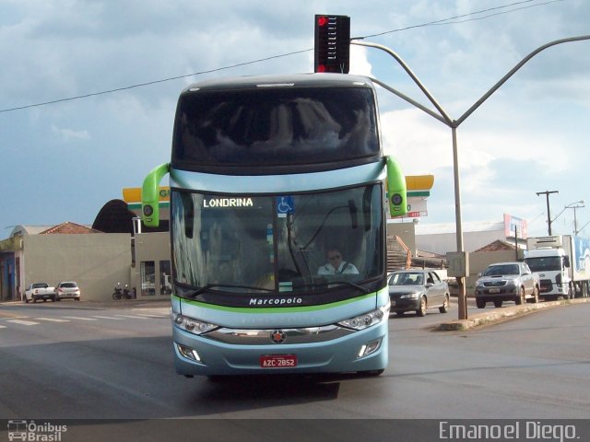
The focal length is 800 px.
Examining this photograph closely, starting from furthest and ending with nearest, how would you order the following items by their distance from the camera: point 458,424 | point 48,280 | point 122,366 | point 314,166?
1. point 48,280
2. point 122,366
3. point 314,166
4. point 458,424

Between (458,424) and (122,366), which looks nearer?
(458,424)

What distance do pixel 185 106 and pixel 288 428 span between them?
4.22 meters

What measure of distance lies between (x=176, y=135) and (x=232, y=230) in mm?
1425

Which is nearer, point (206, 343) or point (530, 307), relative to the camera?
point (206, 343)

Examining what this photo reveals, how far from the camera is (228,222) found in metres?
9.49

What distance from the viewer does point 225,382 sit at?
442 inches

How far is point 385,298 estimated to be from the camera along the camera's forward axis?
961 centimetres

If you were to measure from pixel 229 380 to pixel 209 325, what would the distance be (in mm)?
2453

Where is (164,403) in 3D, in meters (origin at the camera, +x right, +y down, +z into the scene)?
(-1.59, 2.23, 9.70)

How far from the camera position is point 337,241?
943 cm

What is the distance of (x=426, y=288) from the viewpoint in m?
25.9

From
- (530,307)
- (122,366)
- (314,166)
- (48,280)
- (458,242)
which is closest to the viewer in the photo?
(314,166)

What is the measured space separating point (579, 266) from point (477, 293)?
1789 cm

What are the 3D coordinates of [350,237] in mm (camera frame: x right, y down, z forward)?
(662, 192, 9461)

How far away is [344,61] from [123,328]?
10.9 meters

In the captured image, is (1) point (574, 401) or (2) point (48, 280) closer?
(1) point (574, 401)

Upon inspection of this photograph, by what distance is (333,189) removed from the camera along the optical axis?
9453mm

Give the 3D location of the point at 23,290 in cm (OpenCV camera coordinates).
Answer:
(-2178, 558, 6391)

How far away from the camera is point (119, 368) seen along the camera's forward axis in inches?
515

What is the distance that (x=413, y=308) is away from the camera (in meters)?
25.1

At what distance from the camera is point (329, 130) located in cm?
977

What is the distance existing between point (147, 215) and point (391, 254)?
4148cm
